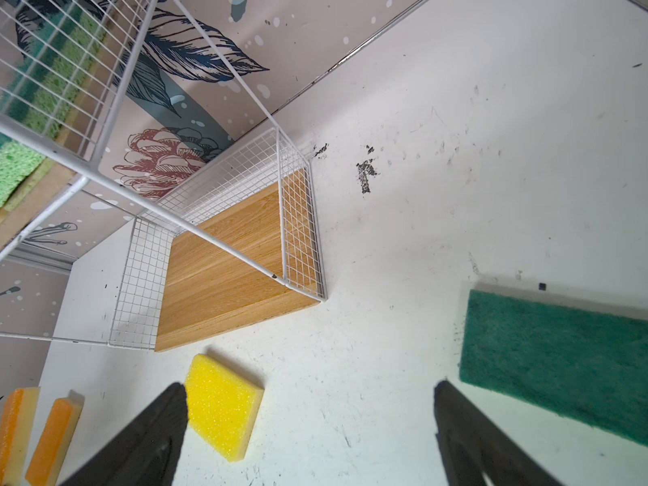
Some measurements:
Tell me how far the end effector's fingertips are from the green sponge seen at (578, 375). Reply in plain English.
roughly 7.8 in
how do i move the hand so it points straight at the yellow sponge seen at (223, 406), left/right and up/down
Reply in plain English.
3.8 in left and 8.4 in down.
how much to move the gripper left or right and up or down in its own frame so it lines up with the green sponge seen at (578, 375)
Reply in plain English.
Move 7.0 in right and 2.6 in down.
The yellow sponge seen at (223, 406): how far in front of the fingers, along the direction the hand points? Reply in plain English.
5.4 in.
